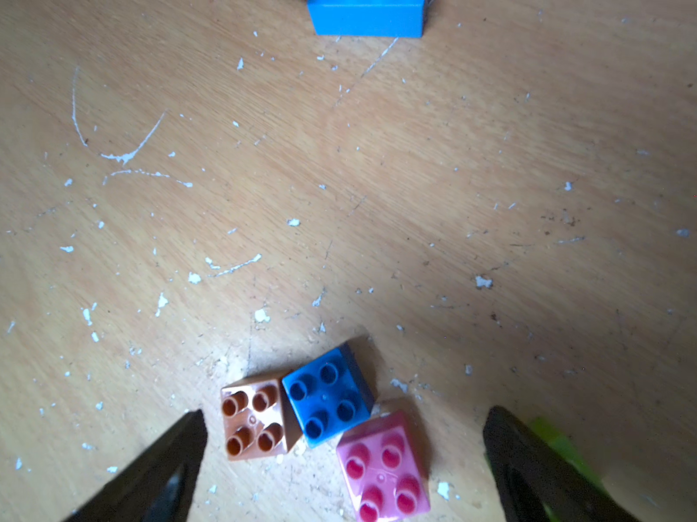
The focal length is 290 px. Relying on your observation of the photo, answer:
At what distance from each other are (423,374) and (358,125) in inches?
5.05

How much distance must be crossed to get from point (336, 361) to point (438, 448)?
0.202ft

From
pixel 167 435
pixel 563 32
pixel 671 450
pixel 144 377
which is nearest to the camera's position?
pixel 167 435

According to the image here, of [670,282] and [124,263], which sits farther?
[124,263]

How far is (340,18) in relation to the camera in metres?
0.163

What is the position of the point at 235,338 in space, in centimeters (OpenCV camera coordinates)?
(-6.5, 4.1, 16.4)

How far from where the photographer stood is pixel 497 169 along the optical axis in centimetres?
14.9

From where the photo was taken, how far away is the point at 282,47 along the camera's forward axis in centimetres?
18.1

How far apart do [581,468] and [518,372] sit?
0.119 feet

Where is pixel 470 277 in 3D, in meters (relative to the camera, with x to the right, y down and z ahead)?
(0.059, 0.007, 0.145)

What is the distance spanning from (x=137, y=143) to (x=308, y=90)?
0.125 m

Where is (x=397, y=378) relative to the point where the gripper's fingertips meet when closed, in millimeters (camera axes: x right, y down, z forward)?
(27, 4, 50)

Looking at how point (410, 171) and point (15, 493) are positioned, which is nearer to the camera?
point (410, 171)

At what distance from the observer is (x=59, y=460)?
177 millimetres

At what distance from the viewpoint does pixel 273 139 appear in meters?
0.175

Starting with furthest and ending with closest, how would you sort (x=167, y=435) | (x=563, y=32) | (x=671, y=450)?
1. (x=563, y=32)
2. (x=671, y=450)
3. (x=167, y=435)

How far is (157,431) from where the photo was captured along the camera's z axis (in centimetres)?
16.7

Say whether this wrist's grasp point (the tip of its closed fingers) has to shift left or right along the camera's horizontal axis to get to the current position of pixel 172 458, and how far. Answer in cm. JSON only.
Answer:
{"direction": "left", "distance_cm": 4.5}

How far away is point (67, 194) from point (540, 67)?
30.6 centimetres

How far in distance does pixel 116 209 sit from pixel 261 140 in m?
0.111

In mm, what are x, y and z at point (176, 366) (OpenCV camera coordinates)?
(-102, 58, 169)

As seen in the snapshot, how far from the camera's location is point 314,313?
0.158 meters

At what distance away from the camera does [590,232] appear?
0.453ft

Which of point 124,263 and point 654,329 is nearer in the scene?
point 654,329

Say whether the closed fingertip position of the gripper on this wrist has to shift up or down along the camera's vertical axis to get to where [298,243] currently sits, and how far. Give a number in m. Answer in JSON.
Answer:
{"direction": "up", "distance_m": 0.059}

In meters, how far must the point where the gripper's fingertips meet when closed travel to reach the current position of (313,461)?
0.071

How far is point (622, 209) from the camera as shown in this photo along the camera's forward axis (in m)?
0.137
